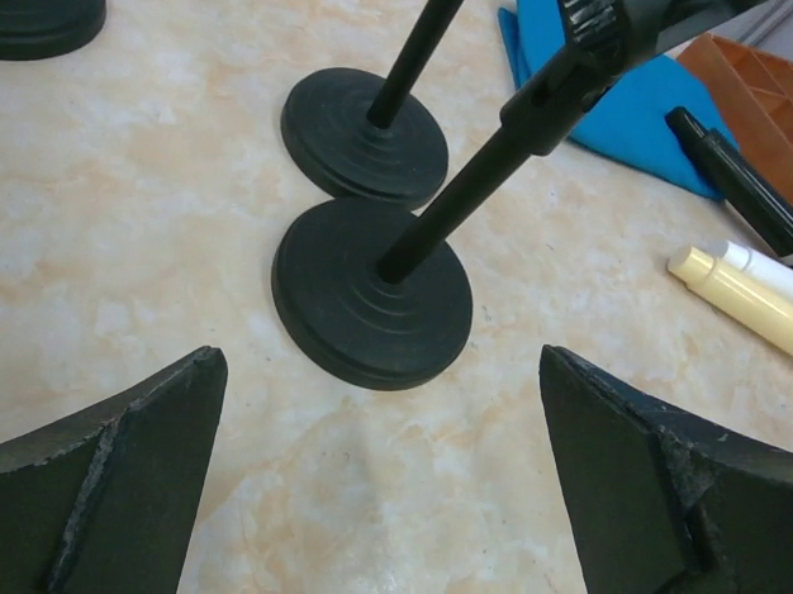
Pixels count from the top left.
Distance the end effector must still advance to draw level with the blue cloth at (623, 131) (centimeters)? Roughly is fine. ~33 centimeters
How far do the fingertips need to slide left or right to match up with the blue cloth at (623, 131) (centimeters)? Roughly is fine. right 21 centimeters
